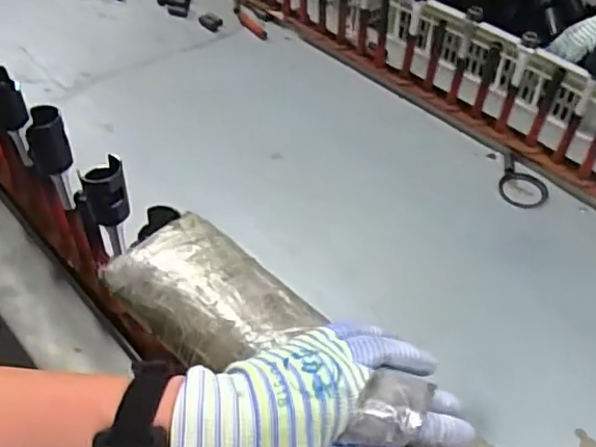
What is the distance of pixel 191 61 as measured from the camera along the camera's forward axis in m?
1.26

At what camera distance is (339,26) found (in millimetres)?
1437

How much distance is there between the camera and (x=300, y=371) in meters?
0.33

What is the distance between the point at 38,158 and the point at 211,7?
83.3cm

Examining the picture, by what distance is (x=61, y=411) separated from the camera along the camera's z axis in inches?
12.68

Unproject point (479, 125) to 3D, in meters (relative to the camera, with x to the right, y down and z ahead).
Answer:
(0.313, -0.170, 1.082)

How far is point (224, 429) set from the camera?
1.032ft

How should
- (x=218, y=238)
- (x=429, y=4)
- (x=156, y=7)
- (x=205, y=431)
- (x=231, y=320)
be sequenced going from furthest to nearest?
(x=156, y=7) → (x=429, y=4) → (x=218, y=238) → (x=231, y=320) → (x=205, y=431)

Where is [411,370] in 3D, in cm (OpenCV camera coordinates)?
(6.9, 9.0, 38.2)

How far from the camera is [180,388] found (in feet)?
1.09

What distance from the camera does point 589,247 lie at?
94.4 cm

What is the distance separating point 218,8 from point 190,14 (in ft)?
0.21

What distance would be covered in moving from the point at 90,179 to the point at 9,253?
1.095ft

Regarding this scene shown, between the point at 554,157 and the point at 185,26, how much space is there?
0.82m

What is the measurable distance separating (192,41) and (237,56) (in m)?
0.12

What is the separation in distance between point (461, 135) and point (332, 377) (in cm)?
83.3

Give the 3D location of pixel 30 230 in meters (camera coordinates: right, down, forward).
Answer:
(-0.395, 0.010, 0.925)

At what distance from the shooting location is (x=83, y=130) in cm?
109.5

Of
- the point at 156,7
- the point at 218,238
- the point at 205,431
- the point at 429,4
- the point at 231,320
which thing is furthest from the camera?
the point at 156,7

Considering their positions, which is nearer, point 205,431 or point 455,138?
point 205,431

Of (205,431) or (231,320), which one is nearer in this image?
(205,431)

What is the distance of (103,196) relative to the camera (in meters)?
0.62

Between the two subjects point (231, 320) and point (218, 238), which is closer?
point (231, 320)
